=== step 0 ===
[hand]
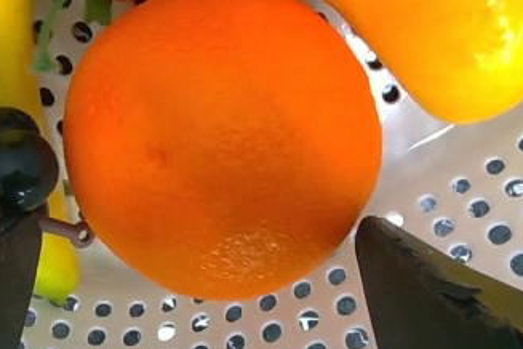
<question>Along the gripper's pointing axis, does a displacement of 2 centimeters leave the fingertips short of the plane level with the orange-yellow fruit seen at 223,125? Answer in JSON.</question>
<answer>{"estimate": false}</answer>
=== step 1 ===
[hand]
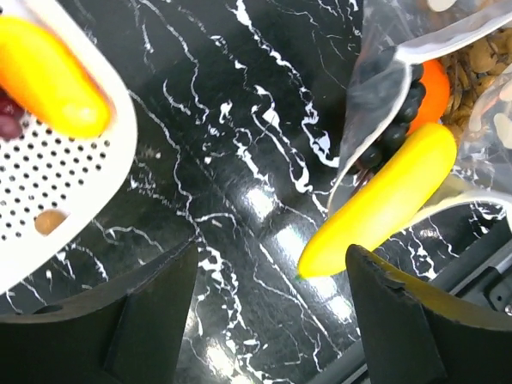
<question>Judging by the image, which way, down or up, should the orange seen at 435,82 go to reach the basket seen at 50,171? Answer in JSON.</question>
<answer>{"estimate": "down"}</answer>
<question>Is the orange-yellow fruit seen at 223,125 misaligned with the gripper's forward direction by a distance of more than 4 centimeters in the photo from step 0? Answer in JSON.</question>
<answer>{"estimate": false}</answer>
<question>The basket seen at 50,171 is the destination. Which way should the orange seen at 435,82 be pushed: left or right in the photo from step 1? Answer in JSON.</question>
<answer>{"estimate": "left"}</answer>
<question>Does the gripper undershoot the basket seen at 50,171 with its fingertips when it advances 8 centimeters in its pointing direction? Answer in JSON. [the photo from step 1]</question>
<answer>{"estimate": true}</answer>
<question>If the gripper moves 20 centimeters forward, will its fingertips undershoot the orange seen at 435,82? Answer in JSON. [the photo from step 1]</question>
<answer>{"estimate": false}</answer>
